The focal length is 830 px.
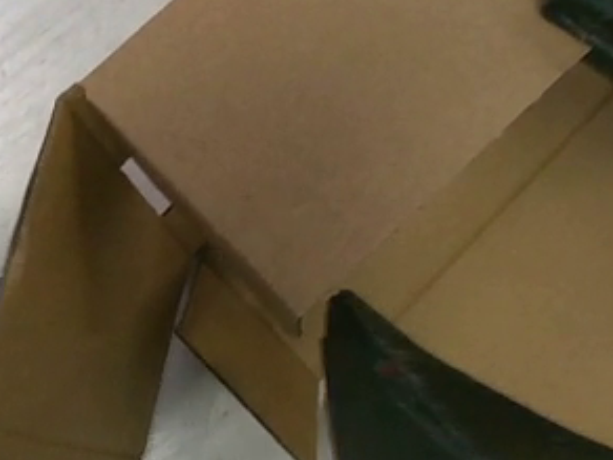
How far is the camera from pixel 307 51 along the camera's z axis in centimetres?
12.6

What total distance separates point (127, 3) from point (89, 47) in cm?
1.5

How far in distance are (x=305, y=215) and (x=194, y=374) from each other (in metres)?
0.096

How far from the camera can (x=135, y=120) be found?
4.85 inches

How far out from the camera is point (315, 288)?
0.399ft

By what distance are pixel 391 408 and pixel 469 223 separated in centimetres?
13.8

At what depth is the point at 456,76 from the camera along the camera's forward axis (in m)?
0.125

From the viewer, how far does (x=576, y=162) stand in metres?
0.238

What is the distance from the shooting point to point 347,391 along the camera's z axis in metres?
0.125

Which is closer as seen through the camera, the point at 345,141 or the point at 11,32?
the point at 345,141

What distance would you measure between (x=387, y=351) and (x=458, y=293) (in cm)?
12.1

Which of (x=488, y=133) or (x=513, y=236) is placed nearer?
(x=488, y=133)

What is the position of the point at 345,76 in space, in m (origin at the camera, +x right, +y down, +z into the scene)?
(0.006, -0.023, 0.125)

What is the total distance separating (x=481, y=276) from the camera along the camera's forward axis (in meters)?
0.230

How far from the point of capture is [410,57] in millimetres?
125

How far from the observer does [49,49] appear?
192 mm

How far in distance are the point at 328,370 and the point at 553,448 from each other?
2.46 inches

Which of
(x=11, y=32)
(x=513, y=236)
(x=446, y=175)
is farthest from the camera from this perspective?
(x=513, y=236)

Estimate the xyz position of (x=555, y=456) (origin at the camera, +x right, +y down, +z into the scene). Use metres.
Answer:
(0.022, 0.021, 0.079)

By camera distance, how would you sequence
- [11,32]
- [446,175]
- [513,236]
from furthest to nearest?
[513,236] > [11,32] > [446,175]

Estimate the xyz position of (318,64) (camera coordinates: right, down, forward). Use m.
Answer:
(0.002, -0.025, 0.126)

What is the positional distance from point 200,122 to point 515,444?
0.216 feet

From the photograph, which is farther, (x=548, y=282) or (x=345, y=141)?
(x=548, y=282)
